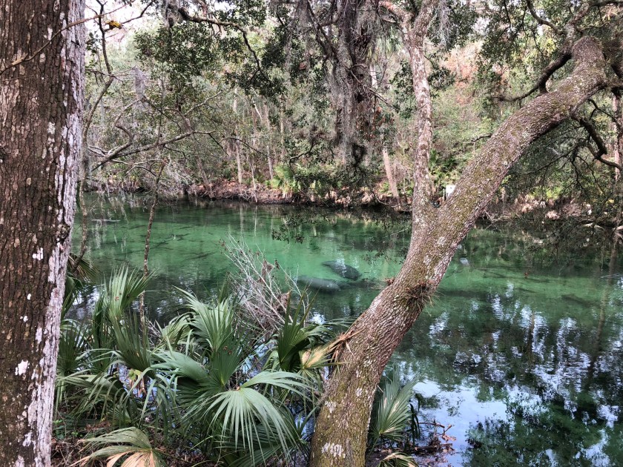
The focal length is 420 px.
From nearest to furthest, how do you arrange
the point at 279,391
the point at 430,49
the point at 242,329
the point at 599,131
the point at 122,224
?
the point at 279,391
the point at 242,329
the point at 599,131
the point at 430,49
the point at 122,224

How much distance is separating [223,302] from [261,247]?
12224 mm

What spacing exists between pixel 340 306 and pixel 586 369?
4951 mm

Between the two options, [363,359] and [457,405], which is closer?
[363,359]

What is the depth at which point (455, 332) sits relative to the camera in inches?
342

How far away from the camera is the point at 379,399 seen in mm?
4895

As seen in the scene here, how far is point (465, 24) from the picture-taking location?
704 centimetres

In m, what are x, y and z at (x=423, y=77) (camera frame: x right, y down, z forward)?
(1.17, -1.64, 4.42)

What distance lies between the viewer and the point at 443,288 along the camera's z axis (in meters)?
11.7

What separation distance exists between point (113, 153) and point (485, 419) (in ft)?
20.7

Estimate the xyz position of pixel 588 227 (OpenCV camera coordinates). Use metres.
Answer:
(6.31, -0.14, 9.56)

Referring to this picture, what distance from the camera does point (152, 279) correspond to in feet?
37.7

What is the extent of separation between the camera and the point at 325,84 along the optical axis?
24.0 ft

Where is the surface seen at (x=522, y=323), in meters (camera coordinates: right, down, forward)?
(4.65, 1.99, 9.25)

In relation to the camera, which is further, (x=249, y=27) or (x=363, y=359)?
(x=249, y=27)

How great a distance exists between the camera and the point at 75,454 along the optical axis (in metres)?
3.04

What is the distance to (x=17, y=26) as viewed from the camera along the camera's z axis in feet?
5.93

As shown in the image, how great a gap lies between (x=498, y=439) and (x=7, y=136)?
591 centimetres

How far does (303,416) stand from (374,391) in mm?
1595

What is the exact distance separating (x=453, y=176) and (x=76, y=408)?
67.5ft

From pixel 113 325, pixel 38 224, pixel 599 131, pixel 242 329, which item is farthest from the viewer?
pixel 599 131

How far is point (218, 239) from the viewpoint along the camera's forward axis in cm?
1739
